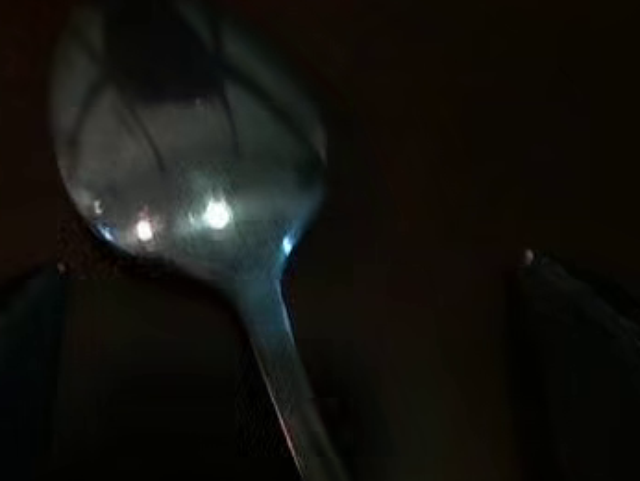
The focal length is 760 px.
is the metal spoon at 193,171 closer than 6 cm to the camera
nope
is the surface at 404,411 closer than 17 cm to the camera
yep
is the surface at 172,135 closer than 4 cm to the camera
nope
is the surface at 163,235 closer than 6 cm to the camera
nope
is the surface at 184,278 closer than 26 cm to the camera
yep
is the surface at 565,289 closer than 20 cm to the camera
yep
